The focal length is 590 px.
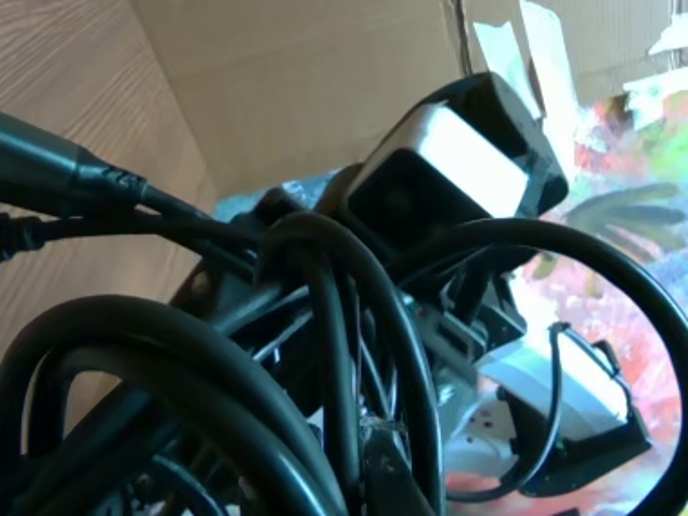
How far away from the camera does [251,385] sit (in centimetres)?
7.5

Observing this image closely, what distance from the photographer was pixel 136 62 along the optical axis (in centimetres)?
77.2

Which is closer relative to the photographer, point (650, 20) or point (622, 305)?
point (650, 20)

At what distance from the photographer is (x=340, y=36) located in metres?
0.840

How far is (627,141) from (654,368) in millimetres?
597

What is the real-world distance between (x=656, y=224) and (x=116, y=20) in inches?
37.24

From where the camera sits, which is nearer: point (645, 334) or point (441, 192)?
point (441, 192)

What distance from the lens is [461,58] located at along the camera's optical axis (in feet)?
2.828

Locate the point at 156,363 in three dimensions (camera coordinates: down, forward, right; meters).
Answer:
(0.014, 0.079, -0.025)

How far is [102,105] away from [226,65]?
249 mm

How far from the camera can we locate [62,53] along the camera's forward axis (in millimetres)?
599

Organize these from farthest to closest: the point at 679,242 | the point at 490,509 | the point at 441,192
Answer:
the point at 490,509, the point at 679,242, the point at 441,192

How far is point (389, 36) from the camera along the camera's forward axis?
0.840 metres

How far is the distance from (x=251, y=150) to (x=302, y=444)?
90.1 cm

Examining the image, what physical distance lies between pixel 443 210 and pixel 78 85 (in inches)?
22.18

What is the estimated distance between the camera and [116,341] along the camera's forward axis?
3.39 inches

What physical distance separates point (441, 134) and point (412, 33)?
28.56 inches

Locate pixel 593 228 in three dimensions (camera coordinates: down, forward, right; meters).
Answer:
(-0.054, 1.056, 0.453)

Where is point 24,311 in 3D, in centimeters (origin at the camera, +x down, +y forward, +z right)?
(4.2, 46.2, -25.0)

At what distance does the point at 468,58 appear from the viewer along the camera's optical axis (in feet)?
2.828

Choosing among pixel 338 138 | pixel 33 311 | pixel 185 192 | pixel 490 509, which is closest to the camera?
pixel 33 311

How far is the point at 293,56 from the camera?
2.801 ft

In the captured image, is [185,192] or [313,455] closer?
[313,455]
